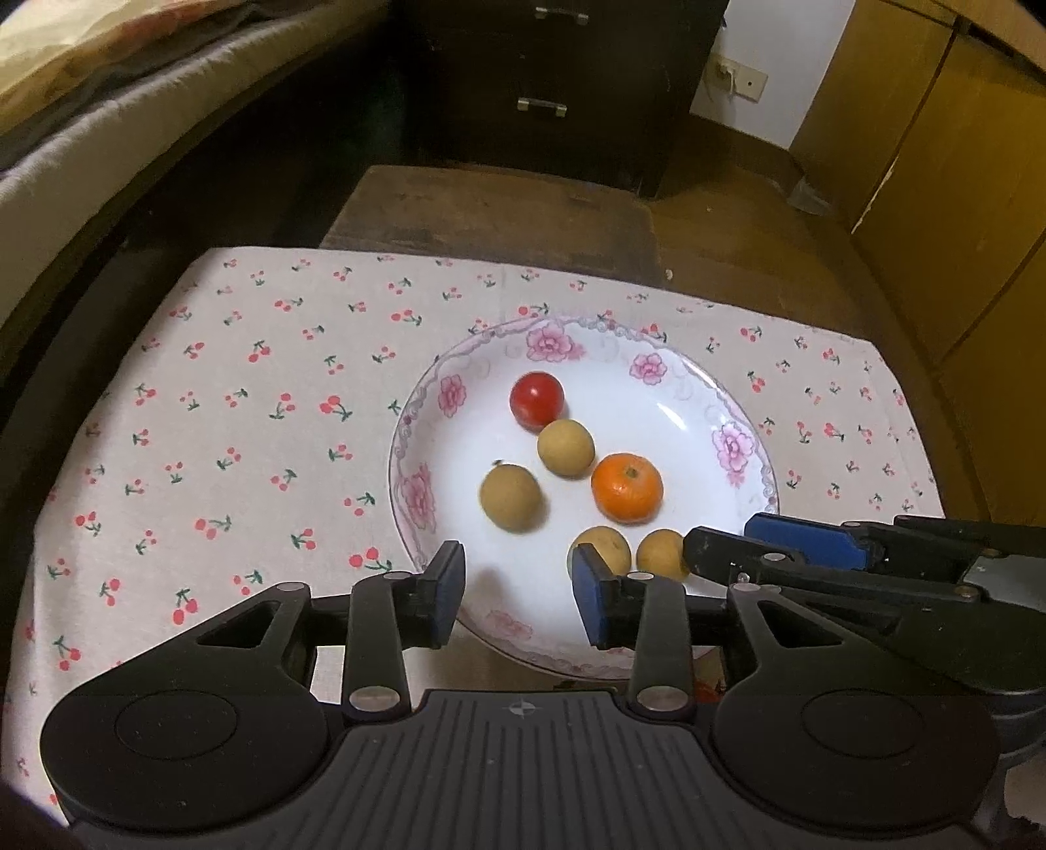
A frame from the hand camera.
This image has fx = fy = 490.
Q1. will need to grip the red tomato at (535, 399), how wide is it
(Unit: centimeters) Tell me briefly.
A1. The real width of the red tomato at (535, 399) is roughly 2.8 cm.

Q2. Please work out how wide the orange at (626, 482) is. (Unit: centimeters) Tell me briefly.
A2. A grasp on the orange at (626, 482) requires a jaw opening of about 3.4 cm.

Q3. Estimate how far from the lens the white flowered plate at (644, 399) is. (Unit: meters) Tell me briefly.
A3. In camera coordinates, the white flowered plate at (644, 399) has a depth of 0.270 m.

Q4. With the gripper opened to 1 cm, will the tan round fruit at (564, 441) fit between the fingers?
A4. No

